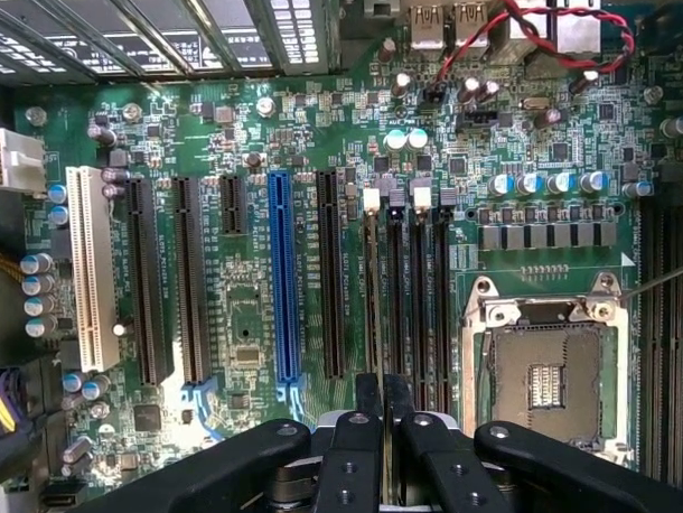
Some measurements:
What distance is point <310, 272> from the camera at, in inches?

About 7.8 inches

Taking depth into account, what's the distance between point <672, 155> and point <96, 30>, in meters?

About 0.239 meters

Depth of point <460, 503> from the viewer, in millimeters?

About 73 millimeters

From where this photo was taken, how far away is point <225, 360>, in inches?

About 7.9 inches

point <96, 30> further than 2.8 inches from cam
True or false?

True

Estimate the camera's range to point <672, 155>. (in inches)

About 7.7 inches

